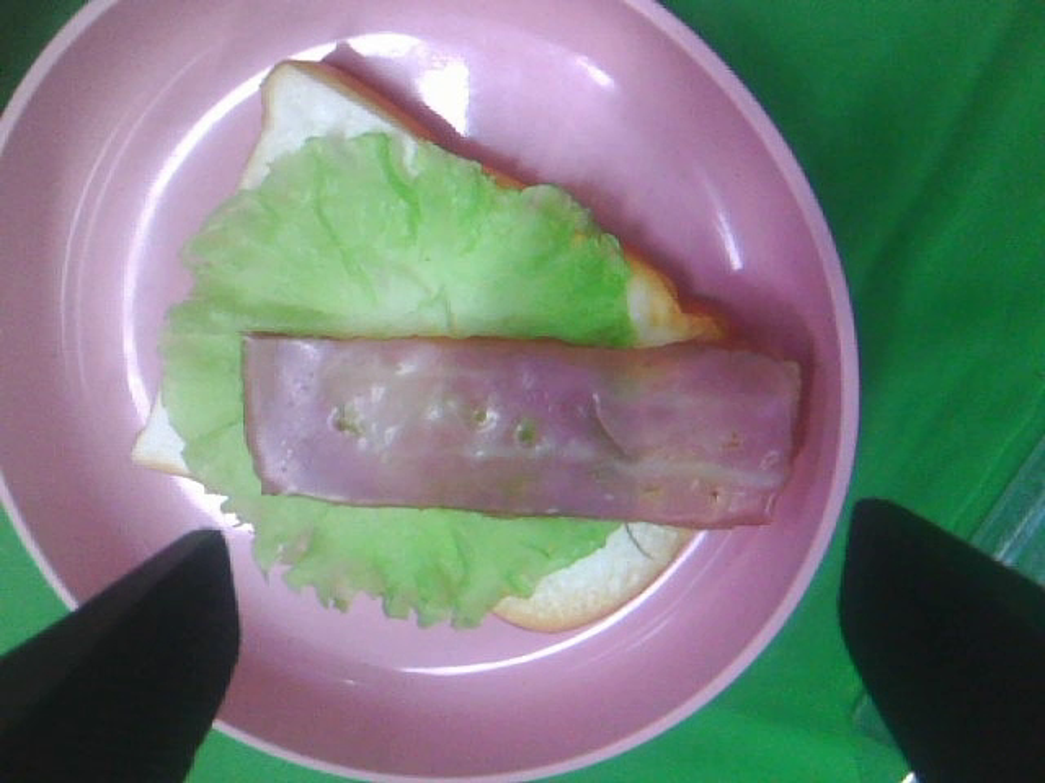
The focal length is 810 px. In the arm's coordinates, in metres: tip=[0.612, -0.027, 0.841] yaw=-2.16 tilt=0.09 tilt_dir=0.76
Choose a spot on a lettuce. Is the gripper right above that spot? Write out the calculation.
Lettuce: at (364, 237)
Going straight down, the gripper lands at: (542, 404)
Gap right in the image ≈ -0.041 m
Gap up in the image ≈ 0.035 m
Image right, in the arm's axes = (cos(yaw), sin(yaw)) = (cos(-2.16), sin(-2.16)) = (-0.556, -0.831)
Image up, in the arm's axes = (-sin(yaw), cos(yaw)) = (0.831, -0.556)
Move = gap right × image right + gap up × image up = -0.041 × (-0.556, -0.831) + 0.035 × (0.831, -0.556) = (0.052, 0.015) m
Target = tip + move = (0.612, -0.027) + (0.052, 0.015) = (0.664, -0.012) m
Length of the move = √(0.052² + 0.015²) = 0.054 m
Lined up (within 0.02 m)? 0.054 ≥ 0.02, so no
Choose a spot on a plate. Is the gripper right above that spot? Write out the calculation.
Plate: at (593, 97)
Going straight down, the gripper lands at: (542, 404)
Gap right in the image ≈ 0.009 m
Gap up in the image ≈ 0.065 m
Image right, in the arm's axes = (cos(yaw), sin(yaw)) = (cos(-2.16), sin(-2.16)) = (-0.556, -0.831)
Image up, in the arm's axes = (-sin(yaw), cos(yaw)) = (0.831, -0.556)
Move = gap right × image right + gap up × image up = 0.009 × (-0.556, -0.831) + 0.065 × (0.831, -0.556) = (0.049, -0.044) m
Target = tip + move = (0.612, -0.027) + (0.049, -0.044) = (0.661, -0.071) m
Length of the move = √(0.049² + (-0.044)²) = 0.066 m
Lined up (within 0.02 m)? 0.066 ≥ 0.02, so no
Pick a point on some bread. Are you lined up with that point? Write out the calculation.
Bread: at (314, 98)
Going straight down, the gripper lands at: (542, 404)
Gap right in the image ≈ -0.050 m
Gap up in the image ≈ 0.064 m
Image right, in the arm's axes = (cos(yaw), sin(yaw)) = (cos(-2.16), sin(-2.16)) = (-0.556, -0.831)
Image up, in the arm's axes = (-sin(yaw), cos(yaw)) = (0.831, -0.556)
Move = gap right × image right + gap up × image up = -0.050 × (-0.556, -0.831) + 0.064 × (0.831, -0.556) = (0.081, 0.006) m
Target = tip + move = (0.612, -0.027) + (0.081, 0.006) = (0.693, -0.021) m
Length of the move = √(0.081² + 0.006²) = 0.081 m
Lined up (within 0.02 m)? 0.081 ≥ 0.02, so no
